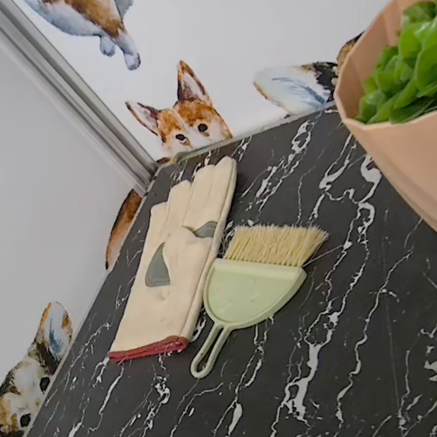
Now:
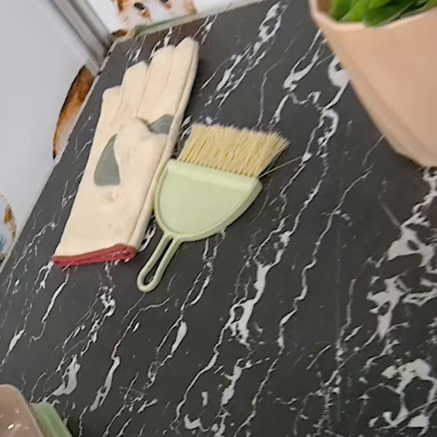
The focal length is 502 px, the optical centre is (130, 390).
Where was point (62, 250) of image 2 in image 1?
[117, 346]
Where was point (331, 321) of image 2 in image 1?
[390, 392]
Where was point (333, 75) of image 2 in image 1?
[365, 173]
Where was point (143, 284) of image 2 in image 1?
[196, 371]
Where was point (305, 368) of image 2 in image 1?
out of view
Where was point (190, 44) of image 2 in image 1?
[228, 161]
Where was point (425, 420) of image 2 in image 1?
out of view
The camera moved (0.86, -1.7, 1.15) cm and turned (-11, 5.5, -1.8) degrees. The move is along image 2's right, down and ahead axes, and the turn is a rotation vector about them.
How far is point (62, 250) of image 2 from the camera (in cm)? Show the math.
In image 1: (117, 346)
Lens distortion: small, but non-square pixels can throw off triangulation
Estimated depth ≈ 57.2 cm
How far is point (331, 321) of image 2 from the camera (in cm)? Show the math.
In image 1: (390, 392)
Lens distortion: small, but non-square pixels can throw off triangulation
Estimated depth ≈ 34.0 cm
